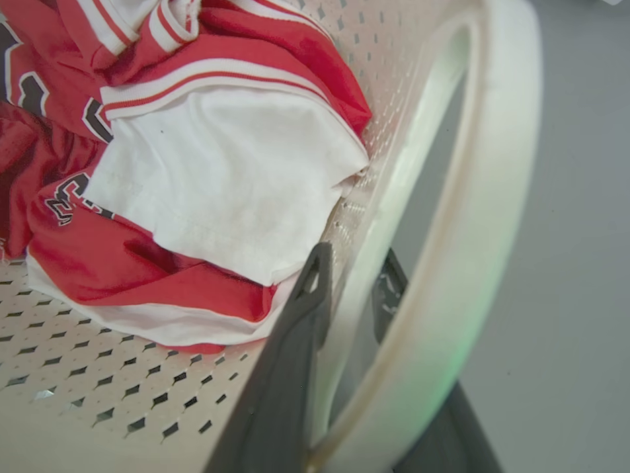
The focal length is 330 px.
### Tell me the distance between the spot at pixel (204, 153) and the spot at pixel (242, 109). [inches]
1.3

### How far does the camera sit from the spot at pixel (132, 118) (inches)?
7.4

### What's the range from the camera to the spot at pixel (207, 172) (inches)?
7.5

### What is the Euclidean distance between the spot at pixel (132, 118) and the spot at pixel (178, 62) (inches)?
1.6

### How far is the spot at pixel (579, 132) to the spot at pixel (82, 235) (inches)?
19.6

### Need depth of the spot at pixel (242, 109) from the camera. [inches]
7.1

